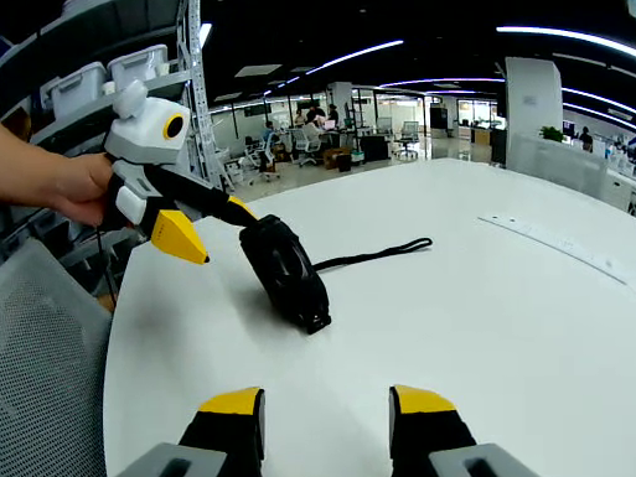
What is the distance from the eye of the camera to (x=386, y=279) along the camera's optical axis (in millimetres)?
275

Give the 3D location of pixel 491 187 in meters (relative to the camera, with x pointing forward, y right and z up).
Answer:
(0.569, 0.449, 0.146)

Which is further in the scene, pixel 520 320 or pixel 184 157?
pixel 184 157

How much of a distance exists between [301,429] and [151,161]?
0.858 feet

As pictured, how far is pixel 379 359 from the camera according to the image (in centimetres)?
18.0

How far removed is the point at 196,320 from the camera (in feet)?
0.822

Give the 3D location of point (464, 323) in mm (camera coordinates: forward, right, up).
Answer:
(195, 129, -73)

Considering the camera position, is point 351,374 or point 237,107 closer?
point 351,374

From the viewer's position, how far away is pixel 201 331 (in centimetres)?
23.4

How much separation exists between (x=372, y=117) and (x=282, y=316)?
6.178 metres

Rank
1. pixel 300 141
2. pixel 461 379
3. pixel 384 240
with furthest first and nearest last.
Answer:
pixel 300 141 > pixel 384 240 > pixel 461 379

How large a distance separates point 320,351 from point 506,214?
428mm

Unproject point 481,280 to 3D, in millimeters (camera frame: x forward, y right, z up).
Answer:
(244, 179, -42)

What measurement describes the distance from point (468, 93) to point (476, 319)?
22.007ft

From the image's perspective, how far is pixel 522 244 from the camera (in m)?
0.299

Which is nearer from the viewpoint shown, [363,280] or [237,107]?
[363,280]

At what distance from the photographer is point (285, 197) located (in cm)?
62.9

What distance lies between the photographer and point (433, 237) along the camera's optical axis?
0.351 meters

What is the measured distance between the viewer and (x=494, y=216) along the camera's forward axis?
15.57 inches

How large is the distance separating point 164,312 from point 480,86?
262.71 inches

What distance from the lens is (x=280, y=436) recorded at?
5.13 inches

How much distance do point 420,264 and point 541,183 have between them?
0.724 m

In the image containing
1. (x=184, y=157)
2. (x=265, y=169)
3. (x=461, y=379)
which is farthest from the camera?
(x=265, y=169)
